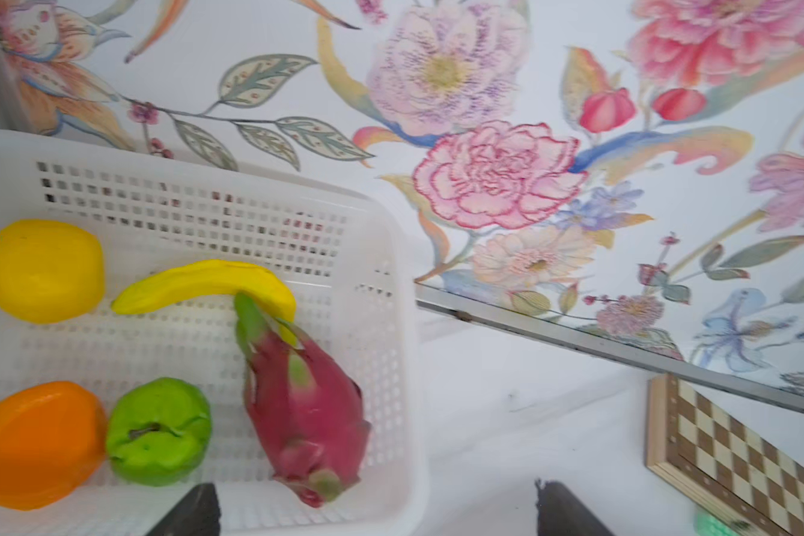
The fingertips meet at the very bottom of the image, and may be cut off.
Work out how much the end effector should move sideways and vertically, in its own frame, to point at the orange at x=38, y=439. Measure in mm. left by 213 millimeters / down by 110 millimeters
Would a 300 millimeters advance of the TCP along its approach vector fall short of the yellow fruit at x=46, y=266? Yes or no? no
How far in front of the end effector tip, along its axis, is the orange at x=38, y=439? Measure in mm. 121 millimeters
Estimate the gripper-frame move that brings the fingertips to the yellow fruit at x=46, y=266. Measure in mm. left by 239 millimeters / down by 35 millimeters / forward by 200 millimeters
